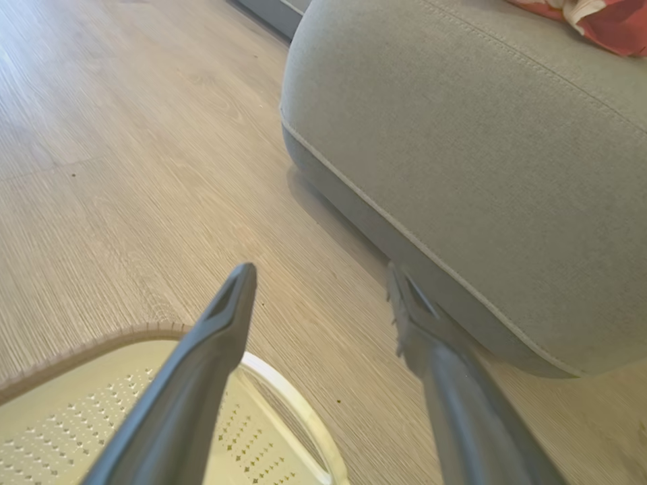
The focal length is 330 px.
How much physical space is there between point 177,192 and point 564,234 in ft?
1.675

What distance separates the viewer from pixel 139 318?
38.3cm

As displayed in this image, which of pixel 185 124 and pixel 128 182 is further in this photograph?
pixel 185 124

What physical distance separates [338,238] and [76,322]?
0.367 meters

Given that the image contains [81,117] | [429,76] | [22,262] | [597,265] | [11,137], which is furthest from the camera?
[81,117]

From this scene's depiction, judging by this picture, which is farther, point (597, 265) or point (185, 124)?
point (185, 124)

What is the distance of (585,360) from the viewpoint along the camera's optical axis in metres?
0.347

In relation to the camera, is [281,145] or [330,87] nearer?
[330,87]

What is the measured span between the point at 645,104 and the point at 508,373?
0.387 m

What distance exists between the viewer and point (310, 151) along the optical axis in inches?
19.06

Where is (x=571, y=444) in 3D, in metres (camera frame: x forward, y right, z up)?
(0.443, 0.345, -0.283)

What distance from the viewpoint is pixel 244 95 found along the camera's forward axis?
0.754 metres

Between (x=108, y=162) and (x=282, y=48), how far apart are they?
707mm

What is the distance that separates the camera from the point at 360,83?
388 millimetres

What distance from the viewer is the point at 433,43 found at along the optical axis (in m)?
0.326

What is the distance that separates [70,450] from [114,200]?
335 mm

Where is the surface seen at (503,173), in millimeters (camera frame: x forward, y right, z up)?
(321, 180, 69)

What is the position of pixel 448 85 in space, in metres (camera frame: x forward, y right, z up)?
(0.326, 0.127, 0.161)

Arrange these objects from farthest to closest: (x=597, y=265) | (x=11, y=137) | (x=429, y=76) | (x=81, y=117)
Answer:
(x=81, y=117)
(x=11, y=137)
(x=429, y=76)
(x=597, y=265)

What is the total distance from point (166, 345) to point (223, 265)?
230 mm

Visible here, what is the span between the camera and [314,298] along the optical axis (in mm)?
470

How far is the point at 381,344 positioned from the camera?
455 mm

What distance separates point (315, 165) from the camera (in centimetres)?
50.1
